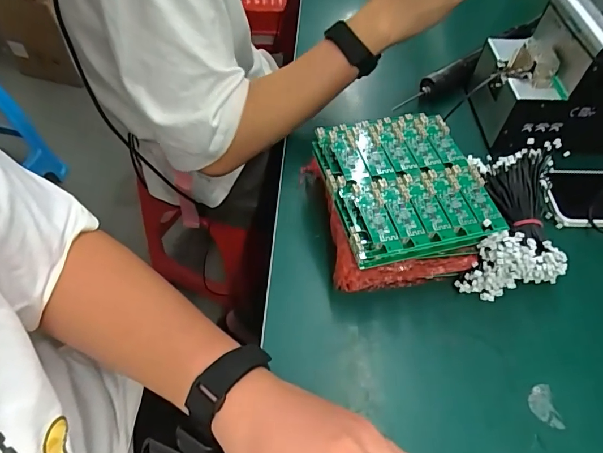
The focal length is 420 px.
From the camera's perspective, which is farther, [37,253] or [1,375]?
[37,253]

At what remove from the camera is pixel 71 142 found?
1806 millimetres

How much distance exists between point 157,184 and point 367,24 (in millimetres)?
458

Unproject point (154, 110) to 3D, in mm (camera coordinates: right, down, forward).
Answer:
(-152, -120, 433)

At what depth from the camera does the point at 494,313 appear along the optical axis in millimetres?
395

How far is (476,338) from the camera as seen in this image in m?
0.385

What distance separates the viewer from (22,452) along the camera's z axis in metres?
0.297

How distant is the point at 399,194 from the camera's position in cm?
36.8

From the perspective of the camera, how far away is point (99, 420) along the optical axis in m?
0.405

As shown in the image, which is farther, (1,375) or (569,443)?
(569,443)

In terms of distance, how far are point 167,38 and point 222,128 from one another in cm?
9.8

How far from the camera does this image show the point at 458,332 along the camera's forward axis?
389 mm

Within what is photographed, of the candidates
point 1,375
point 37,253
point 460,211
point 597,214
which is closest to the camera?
point 1,375

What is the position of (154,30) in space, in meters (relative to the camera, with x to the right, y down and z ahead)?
(-0.135, -0.181, 0.385)

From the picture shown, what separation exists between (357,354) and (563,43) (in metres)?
0.410

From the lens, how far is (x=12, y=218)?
29.9 centimetres

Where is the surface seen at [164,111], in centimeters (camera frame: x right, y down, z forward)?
(-14.1, -11.9, 43.1)

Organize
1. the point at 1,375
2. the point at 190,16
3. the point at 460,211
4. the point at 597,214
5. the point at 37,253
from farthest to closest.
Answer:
the point at 597,214 → the point at 190,16 → the point at 460,211 → the point at 37,253 → the point at 1,375

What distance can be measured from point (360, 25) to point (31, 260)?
0.405m

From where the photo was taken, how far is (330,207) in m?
0.429

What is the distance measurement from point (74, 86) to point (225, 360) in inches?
69.74

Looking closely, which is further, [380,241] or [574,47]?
[574,47]

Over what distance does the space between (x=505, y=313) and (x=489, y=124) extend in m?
0.240
